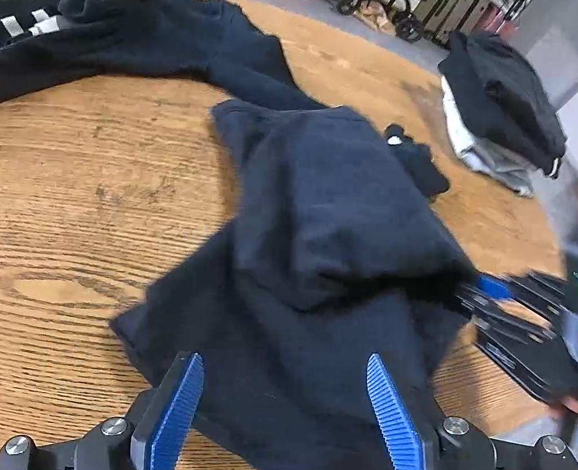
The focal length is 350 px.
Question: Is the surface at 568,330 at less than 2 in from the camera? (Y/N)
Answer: N

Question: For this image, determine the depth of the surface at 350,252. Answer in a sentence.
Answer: I'd say 8.3 in.

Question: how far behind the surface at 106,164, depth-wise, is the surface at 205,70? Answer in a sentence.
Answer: The surface at 205,70 is farther by 3.6 in.

